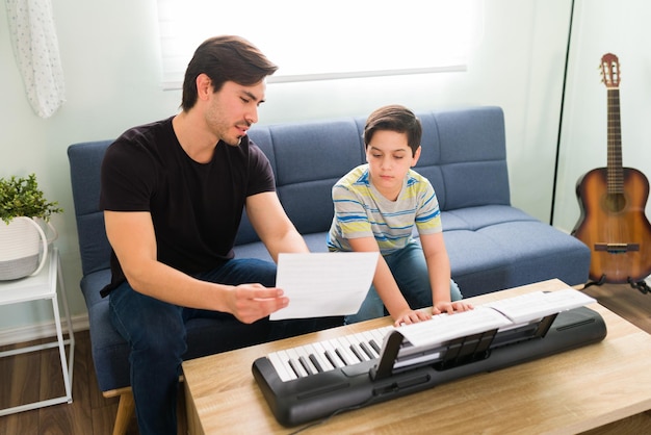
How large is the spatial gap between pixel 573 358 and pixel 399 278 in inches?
25.8

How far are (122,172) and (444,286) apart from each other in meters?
1.01

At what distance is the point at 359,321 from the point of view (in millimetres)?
1963

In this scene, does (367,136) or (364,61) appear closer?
(367,136)

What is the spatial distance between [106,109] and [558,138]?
2.26 m

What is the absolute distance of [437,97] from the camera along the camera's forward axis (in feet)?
10.0

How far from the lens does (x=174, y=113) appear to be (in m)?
2.61

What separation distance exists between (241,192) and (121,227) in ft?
1.41

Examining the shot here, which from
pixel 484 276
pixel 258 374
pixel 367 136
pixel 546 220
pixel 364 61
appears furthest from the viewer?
pixel 546 220

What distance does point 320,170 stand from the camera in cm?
262

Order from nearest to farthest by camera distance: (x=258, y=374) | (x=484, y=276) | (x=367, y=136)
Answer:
(x=258, y=374) < (x=367, y=136) < (x=484, y=276)

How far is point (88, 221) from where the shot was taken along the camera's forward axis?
7.59 ft

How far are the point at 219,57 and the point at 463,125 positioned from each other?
152 cm

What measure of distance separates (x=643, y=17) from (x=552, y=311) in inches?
84.0

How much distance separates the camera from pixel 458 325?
128 centimetres

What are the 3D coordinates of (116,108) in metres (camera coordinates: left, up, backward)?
(0.87, 0.45, -2.52)

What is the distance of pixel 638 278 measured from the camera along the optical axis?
9.03ft

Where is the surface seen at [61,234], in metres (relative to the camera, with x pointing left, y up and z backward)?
(1.12, -0.07, -2.57)

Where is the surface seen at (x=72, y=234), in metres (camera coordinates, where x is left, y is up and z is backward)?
(1.08, -0.07, -2.59)

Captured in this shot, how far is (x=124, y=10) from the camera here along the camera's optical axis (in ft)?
7.96

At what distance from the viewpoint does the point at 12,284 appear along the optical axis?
6.84ft

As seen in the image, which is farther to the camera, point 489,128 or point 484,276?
point 489,128

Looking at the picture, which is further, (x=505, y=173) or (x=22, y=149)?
(x=505, y=173)
